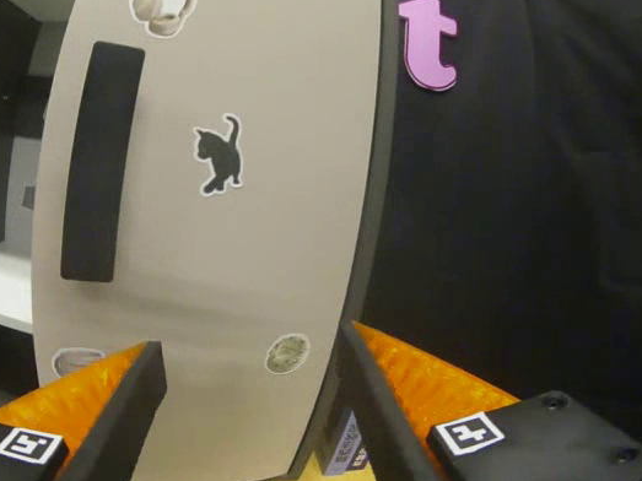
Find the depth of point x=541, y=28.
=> 92.5 centimetres.
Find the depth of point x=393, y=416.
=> 9.7 centimetres.
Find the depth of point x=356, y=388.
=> 12.8 centimetres.
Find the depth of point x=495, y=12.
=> 89.8 centimetres.
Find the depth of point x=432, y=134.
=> 90.8 centimetres.
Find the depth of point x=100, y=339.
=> 26.8 centimetres.
